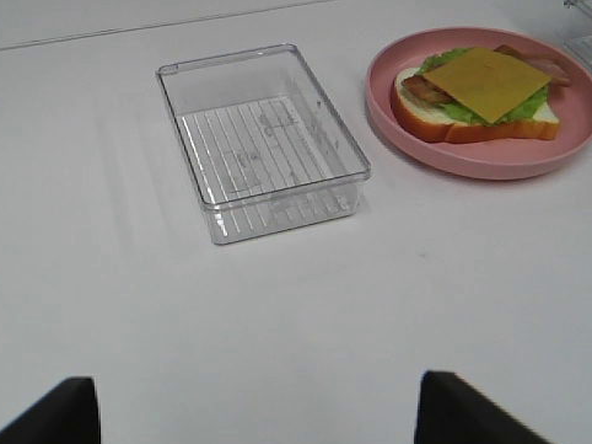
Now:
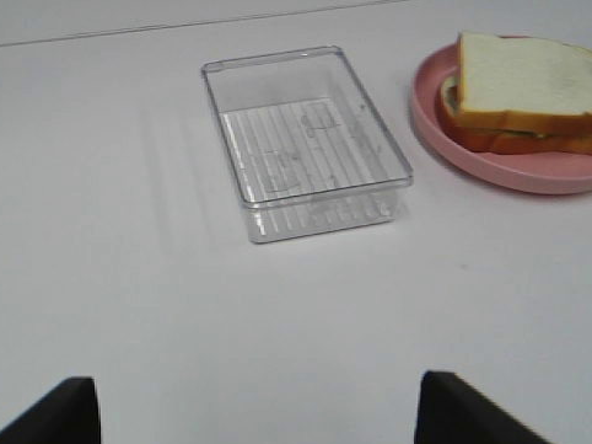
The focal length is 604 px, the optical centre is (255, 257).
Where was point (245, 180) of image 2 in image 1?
[205, 182]
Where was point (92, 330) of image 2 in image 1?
[57, 341]
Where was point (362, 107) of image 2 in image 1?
[319, 104]
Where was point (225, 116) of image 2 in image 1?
[182, 118]
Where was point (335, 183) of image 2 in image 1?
[295, 180]
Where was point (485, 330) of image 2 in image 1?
[448, 317]
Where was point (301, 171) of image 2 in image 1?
[261, 170]
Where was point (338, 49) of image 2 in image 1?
[293, 47]
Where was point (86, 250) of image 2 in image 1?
[47, 260]
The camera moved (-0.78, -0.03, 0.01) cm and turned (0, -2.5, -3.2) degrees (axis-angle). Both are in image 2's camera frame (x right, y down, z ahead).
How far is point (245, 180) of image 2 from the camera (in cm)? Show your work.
Same point in image 1: (205, 182)
Lens distortion: small
Without the rotation = (205, 182) rotated by (0, 2.5, 3.2) degrees = (236, 180)
Disparity in x = 236 − 245 = -9 px, too small to triangulate
Estimated depth ≈ 52.3 cm
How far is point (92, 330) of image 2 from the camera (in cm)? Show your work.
Same point in image 1: (57, 341)
Lens distortion: small
Without the rotation = (57, 341) rotated by (0, 2.5, 3.2) degrees = (81, 330)
Disparity in x = 81 − 92 = -11 px
Pixels from centre = 81 − 255 = -174 px
Depth = (focal length × move right − pixels from centre × move ahead) / disparity = (604 × (-0.78) − (-174) × 0.01) / (-11) = (-471.12 − (-1.74)) / (-11) = -469.38 / (-11) = 42.7 cm
